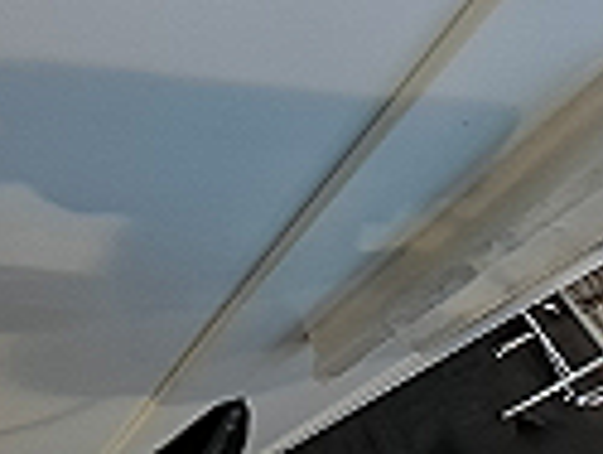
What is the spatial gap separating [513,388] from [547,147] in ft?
6.286

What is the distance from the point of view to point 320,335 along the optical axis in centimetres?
23.9

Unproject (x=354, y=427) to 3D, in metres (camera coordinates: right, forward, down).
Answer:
(0.159, 1.284, 0.603)

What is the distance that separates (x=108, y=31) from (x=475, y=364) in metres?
1.915

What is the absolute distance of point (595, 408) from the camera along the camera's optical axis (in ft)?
6.449

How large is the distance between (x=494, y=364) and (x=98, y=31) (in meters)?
2.022

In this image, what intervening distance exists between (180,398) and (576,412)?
2.154 meters

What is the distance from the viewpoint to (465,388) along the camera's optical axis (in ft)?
5.328

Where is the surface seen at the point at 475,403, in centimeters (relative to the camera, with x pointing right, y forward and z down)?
(64.8, 159.7, 65.8)

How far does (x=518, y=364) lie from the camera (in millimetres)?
1887

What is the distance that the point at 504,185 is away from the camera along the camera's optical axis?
171 millimetres

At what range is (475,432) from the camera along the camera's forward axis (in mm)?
1508

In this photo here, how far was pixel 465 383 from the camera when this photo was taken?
1644 millimetres

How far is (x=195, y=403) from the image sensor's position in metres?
0.310

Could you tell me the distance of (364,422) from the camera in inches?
51.55

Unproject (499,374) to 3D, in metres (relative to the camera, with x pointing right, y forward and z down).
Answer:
(0.820, 1.778, 0.611)
